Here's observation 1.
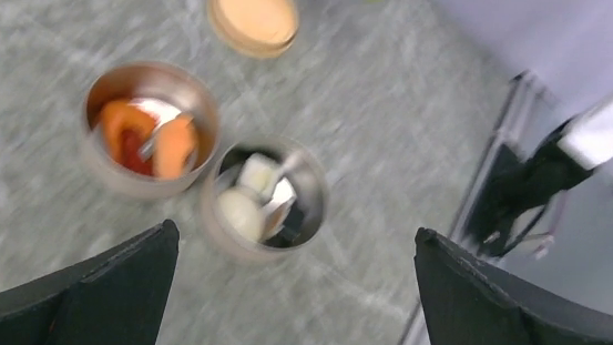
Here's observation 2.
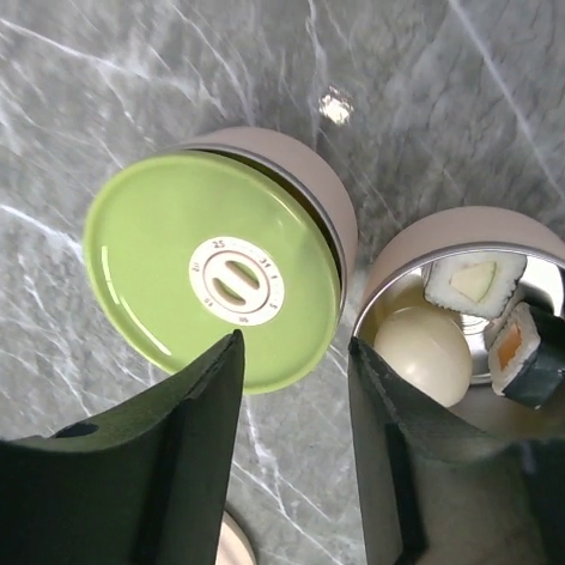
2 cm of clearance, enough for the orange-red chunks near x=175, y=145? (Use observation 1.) no
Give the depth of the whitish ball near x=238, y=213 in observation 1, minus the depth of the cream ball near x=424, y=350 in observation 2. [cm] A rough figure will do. 16 cm
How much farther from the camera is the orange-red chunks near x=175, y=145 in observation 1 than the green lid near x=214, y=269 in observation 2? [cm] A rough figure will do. 20 cm
